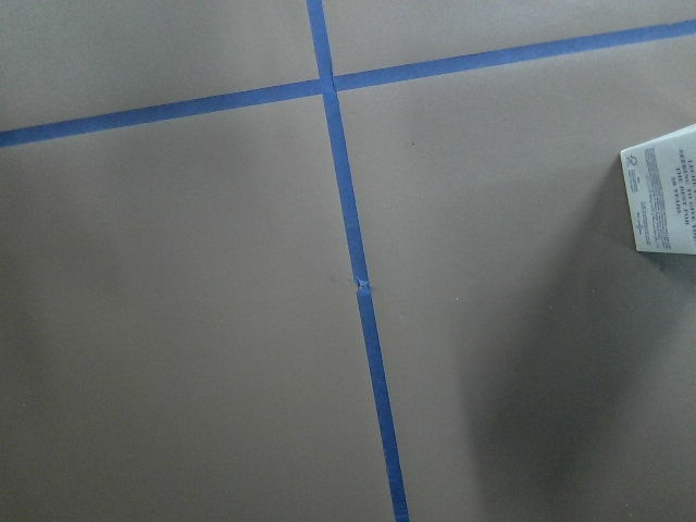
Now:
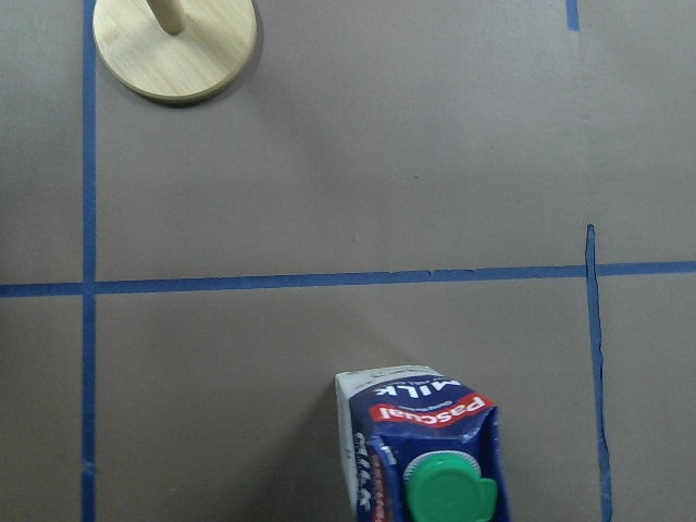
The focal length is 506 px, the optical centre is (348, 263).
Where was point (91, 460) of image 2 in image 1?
[365, 278]
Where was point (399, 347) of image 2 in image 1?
[687, 111]
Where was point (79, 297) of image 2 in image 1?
[319, 97]
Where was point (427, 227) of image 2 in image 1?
out of view
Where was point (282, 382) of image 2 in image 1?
[561, 167]
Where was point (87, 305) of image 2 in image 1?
[329, 104]
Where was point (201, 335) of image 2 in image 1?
[464, 124]
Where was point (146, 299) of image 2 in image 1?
[396, 90]
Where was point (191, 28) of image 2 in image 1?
out of view
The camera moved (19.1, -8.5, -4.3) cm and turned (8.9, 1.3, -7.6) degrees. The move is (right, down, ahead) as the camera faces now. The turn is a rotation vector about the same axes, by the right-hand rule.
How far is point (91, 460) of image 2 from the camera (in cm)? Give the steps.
In image 1: (365, 278)
Lens distortion: small
Without the rotation = (365, 278) rotated by (-8.9, -1.3, 7.6) degrees = (346, 359)
Shift in x = 346 - 91 = 255 px
Pixels from centre = 346 - 348 = -2 px
Depth = (focal length * move right - pixels from centre * move ahead) / shift = (506 * 19.1 - (-2) * (-4.3)) / 255 = (9664.6 - 8.6) / 255 = 9656 / 255 = 37.9 cm
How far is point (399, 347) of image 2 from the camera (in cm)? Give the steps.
In image 1: (687, 111)
Lens distortion: small
Without the rotation = (687, 111) rotated by (-8.9, -1.3, 7.6) degrees = (673, 238)
Shift in x = 673 - 399 = 274 px
Pixels from centre = 673 - 348 = 325 px
Depth = (focal length * move right - pixels from centre * move ahead) / shift = (506 * 19.1 - 325 * (-4.3)) / 274 = (9664.6 - (-1397.5)) / 274 = 11062.1 / 274 = 40.4 cm
